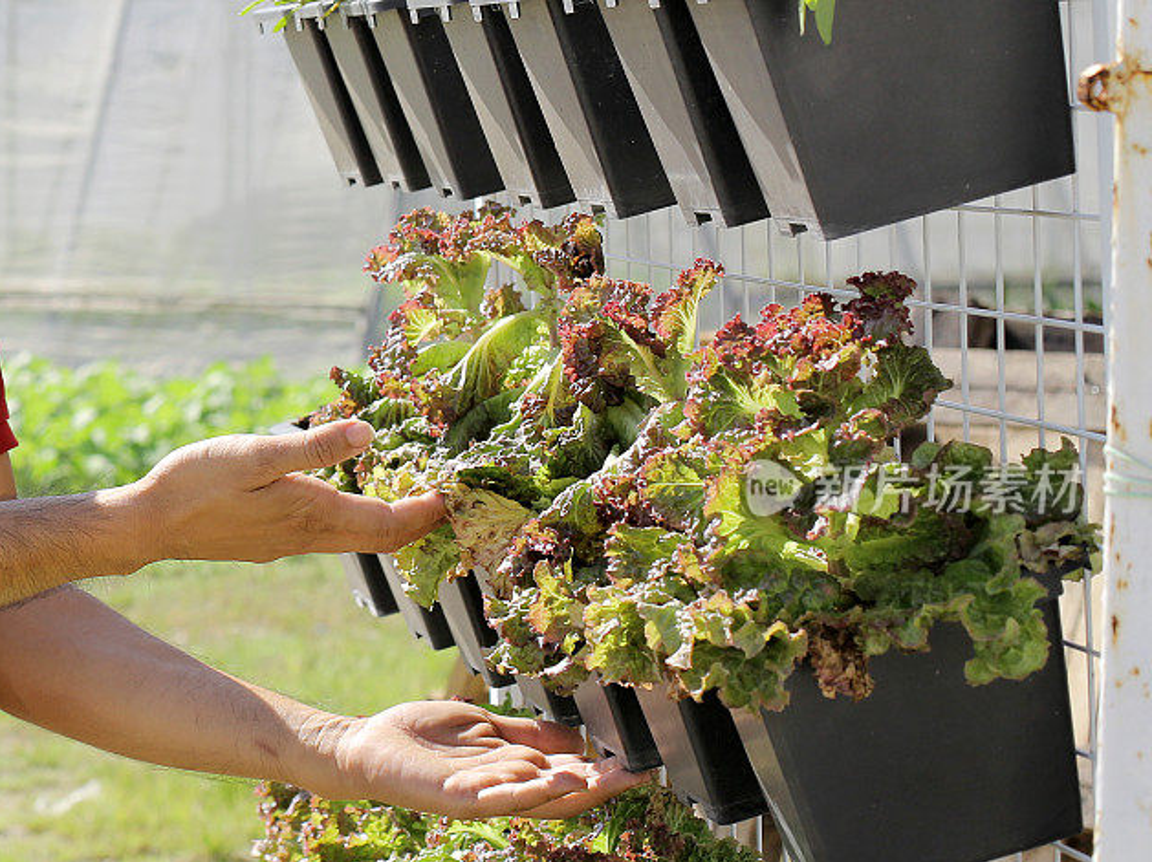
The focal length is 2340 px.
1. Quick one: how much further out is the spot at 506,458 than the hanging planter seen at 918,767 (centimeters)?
18.6 cm
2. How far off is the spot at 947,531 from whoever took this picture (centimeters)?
111.4 cm
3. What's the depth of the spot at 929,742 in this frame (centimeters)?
114.3 cm
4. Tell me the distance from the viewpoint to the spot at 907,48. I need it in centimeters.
112.9 cm
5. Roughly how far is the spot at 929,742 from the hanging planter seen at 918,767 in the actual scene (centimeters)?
1.4 cm
